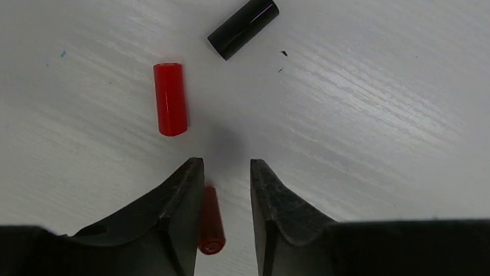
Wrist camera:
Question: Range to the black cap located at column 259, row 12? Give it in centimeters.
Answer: 14

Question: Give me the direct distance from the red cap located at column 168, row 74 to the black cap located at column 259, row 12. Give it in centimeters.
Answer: 4

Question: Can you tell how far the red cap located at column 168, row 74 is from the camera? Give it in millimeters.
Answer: 142

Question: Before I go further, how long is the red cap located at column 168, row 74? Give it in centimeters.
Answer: 3

